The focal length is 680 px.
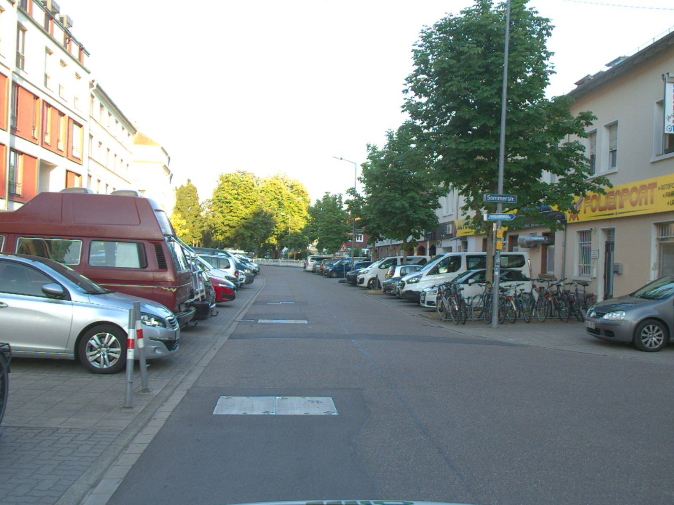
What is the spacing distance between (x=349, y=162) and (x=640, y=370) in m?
38.6

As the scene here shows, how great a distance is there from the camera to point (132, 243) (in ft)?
37.3

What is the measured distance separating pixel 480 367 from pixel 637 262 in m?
13.4

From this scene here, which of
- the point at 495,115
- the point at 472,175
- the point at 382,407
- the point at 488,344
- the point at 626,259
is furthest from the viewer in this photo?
the point at 626,259

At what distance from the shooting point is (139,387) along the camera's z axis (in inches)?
321

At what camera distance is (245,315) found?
19827 millimetres

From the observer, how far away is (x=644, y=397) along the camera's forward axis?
8.55 m

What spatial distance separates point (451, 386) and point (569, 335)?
8.03m

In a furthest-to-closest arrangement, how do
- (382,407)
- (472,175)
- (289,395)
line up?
(472,175) > (289,395) > (382,407)

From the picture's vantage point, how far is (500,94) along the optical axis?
19158 mm

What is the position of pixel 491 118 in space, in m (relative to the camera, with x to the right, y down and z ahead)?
(4.69, -3.88, 20.76)

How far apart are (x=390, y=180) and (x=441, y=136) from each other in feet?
41.8

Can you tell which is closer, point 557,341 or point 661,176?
point 557,341

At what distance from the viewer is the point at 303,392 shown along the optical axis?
26.7ft

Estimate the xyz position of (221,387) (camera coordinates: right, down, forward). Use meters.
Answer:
(-1.43, 1.60, 8.42)

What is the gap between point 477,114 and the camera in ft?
65.8

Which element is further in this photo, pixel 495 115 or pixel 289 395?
pixel 495 115

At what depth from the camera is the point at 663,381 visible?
1005 centimetres

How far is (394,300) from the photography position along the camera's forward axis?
30.1 meters

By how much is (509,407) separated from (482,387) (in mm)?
1329

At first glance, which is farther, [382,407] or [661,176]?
[661,176]

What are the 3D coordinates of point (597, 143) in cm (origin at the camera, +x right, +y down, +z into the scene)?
(942, -375, 2472)

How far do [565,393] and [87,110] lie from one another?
4875cm
